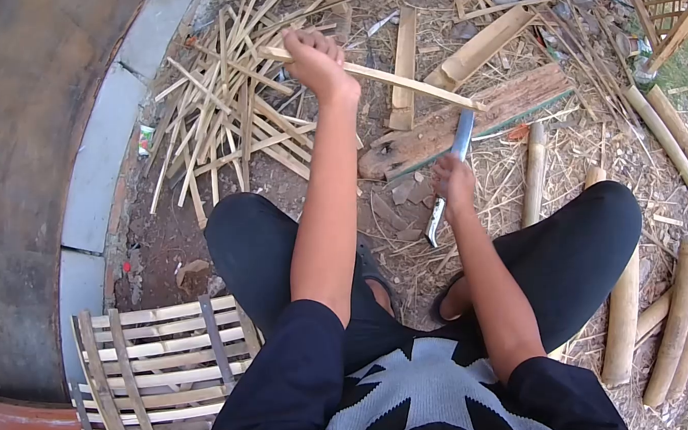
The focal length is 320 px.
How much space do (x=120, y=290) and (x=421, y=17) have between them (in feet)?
4.67

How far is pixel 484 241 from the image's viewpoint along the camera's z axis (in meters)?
0.46

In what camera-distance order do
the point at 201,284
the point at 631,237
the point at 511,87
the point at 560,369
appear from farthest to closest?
the point at 201,284 → the point at 511,87 → the point at 631,237 → the point at 560,369

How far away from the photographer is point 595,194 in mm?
336

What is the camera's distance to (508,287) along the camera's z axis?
397 millimetres

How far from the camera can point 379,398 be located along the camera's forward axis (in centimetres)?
30.5

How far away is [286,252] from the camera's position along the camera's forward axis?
0.37 metres

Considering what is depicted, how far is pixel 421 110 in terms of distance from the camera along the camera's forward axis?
2.729 feet

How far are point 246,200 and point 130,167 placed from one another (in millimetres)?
852

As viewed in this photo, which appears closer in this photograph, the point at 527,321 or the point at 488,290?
the point at 527,321

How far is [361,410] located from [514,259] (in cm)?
34.8

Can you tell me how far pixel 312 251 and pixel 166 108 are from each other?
93.9 cm

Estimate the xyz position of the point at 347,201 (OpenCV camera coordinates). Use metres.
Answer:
(0.004, -0.016, 0.381)

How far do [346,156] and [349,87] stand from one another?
3.29 inches

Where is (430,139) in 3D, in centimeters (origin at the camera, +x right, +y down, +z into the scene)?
(22.4, -19.4, 77.7)

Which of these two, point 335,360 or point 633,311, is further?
point 633,311

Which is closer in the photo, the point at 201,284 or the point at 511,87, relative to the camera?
the point at 511,87

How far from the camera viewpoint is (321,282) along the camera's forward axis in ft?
1.19

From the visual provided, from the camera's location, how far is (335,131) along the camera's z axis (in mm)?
356

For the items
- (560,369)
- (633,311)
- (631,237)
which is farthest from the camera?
(633,311)

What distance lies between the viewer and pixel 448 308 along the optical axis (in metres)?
0.67

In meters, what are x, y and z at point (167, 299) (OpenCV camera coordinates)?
(-0.570, 0.273, 0.867)

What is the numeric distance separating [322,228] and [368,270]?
0.38m
